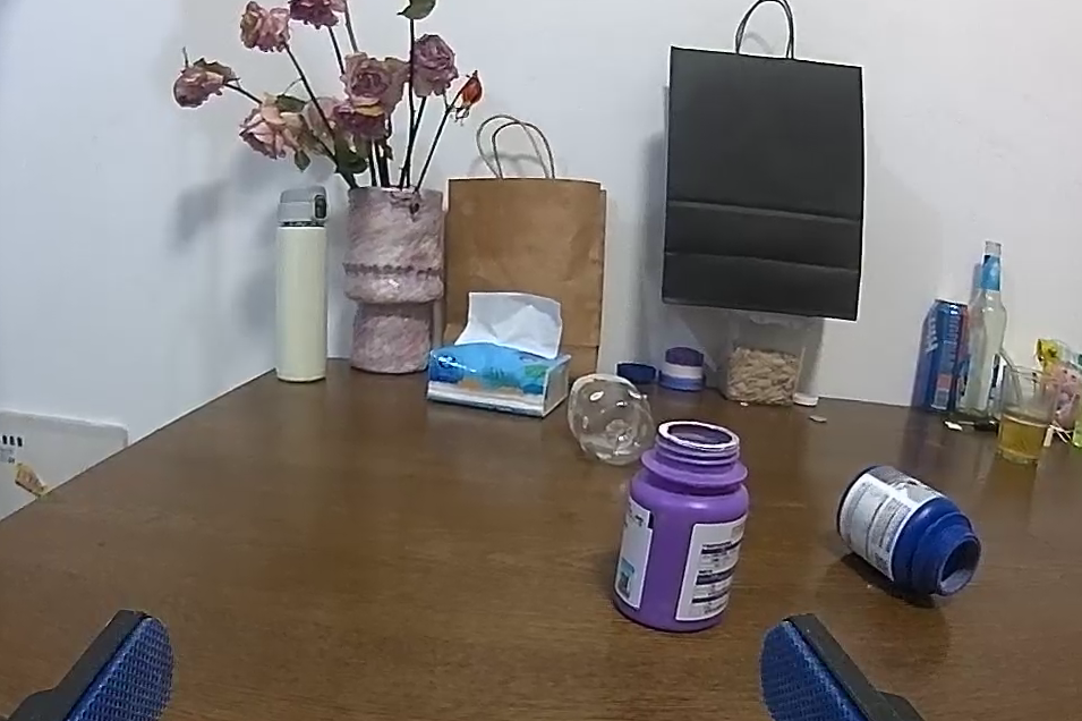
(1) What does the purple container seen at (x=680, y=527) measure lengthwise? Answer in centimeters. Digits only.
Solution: 10.9
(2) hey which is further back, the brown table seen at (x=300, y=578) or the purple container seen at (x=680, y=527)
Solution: brown table
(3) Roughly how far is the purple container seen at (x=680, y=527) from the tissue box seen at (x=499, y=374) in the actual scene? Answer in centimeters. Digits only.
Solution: 42.2
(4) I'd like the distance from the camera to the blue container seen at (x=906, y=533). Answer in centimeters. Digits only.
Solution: 35.3
